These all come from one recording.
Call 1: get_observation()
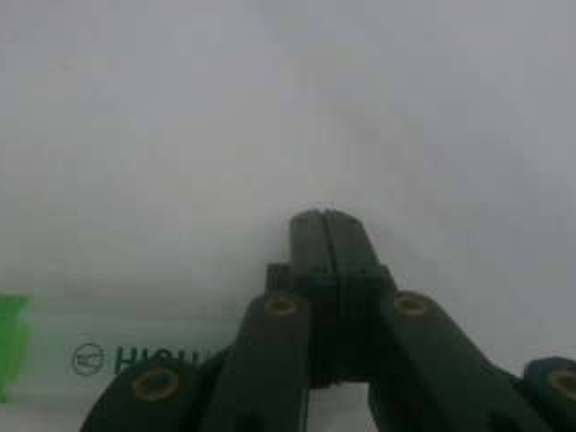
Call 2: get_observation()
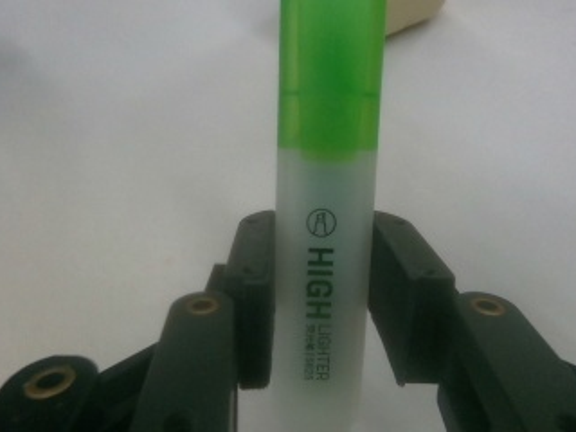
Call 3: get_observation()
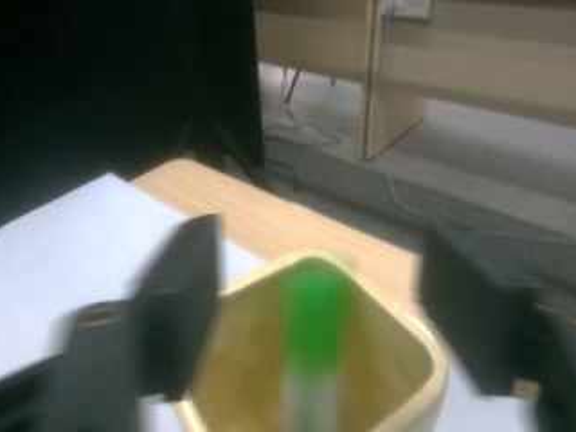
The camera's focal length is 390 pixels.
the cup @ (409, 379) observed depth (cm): 14.6
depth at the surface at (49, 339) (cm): 28.3
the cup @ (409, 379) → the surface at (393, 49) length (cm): 151.0
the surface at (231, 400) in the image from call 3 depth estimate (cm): 19.9
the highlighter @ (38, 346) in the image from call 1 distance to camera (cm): 10.0
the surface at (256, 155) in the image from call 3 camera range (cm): 159.6
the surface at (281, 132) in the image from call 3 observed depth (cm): 202.9
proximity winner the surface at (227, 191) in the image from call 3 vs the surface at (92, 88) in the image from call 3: surface at (227, 191) in the image from call 3
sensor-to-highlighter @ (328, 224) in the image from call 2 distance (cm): 8.4
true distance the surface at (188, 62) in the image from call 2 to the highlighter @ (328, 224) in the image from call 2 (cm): 22.3
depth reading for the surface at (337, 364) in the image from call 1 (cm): 8.1
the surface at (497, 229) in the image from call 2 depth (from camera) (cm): 18.8
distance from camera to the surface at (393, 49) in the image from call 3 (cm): 145.0
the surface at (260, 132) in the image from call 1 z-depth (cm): 13.0
